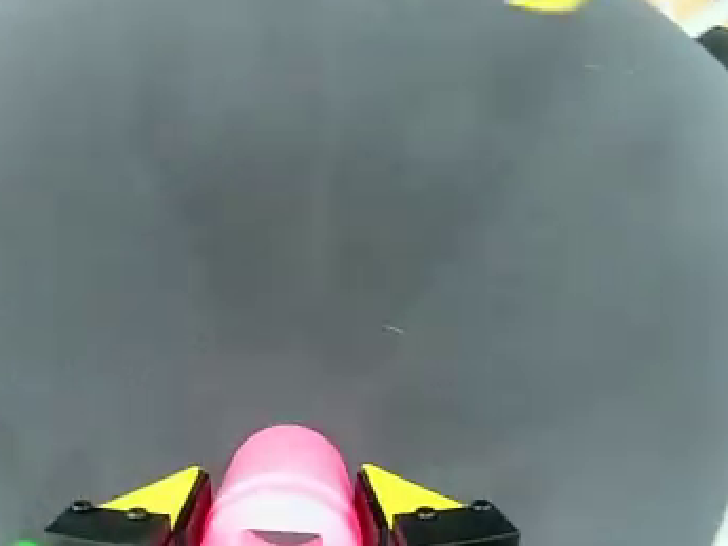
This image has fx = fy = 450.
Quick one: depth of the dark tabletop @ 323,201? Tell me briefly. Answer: About 0.180 metres.
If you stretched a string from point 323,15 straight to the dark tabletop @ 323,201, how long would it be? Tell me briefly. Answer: About 0.099 metres apart.
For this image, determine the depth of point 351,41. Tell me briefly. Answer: About 0.194 metres from the camera.
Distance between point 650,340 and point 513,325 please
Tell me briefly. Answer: It comes to 0.097 metres.
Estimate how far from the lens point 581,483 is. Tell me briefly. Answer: 0.191 metres.
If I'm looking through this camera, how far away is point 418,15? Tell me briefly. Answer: Maybe 0.204 metres.
